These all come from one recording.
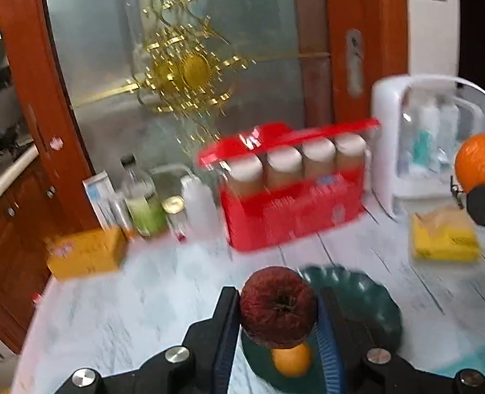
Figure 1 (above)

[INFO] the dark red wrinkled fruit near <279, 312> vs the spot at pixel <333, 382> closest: The spot at pixel <333, 382>
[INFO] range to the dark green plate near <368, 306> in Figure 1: 0.442 m
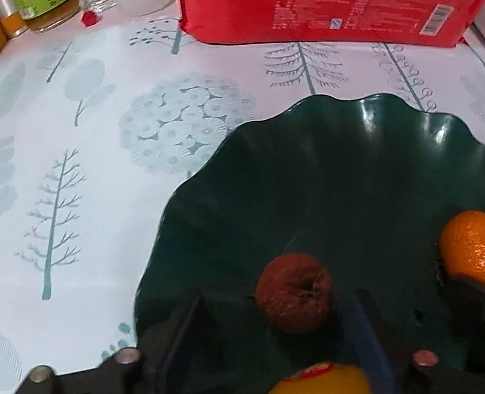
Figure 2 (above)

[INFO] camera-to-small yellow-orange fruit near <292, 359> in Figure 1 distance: 0.361 m
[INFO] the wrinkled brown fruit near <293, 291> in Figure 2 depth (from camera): 0.110 m
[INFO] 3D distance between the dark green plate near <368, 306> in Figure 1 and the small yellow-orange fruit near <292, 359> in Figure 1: 0.163 m
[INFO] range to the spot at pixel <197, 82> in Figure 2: 0.208 m
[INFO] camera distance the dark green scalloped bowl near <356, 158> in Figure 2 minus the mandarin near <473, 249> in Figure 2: 0.052 m
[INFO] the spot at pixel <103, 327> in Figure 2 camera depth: 0.131 m
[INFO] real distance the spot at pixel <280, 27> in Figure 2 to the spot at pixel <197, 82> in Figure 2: 0.079 m
